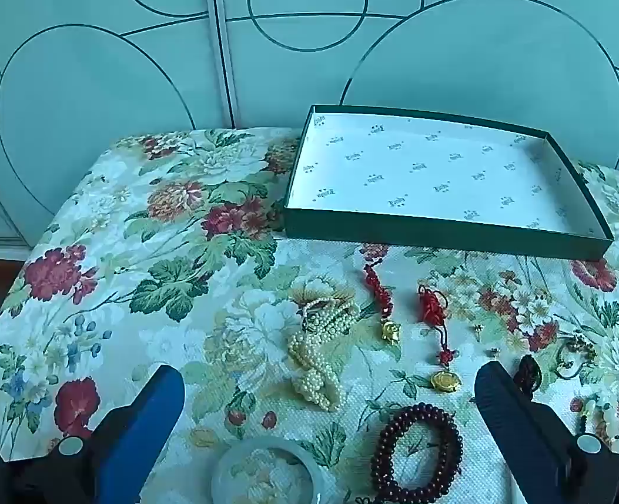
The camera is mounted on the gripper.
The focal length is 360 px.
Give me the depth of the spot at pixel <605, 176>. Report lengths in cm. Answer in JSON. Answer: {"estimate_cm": 39.9}
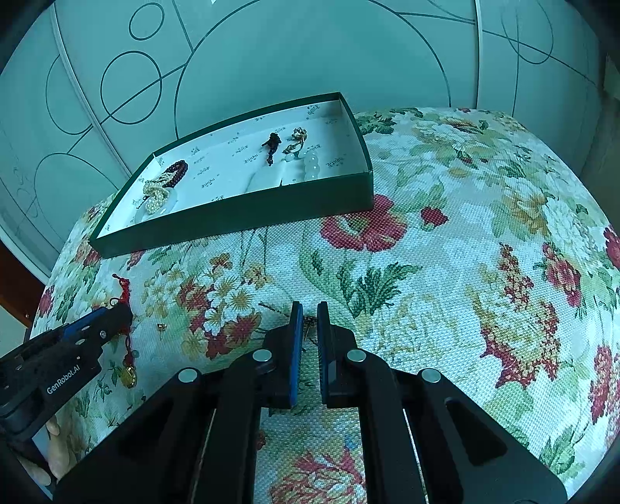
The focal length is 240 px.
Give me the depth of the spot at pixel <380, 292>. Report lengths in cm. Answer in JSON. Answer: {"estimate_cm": 13.5}
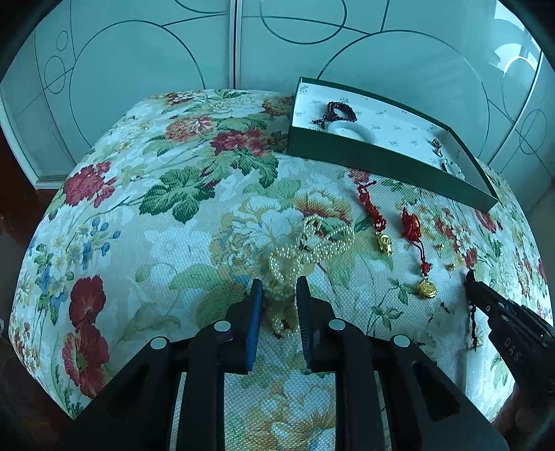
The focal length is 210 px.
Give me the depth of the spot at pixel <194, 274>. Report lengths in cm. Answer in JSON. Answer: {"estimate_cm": 13.8}
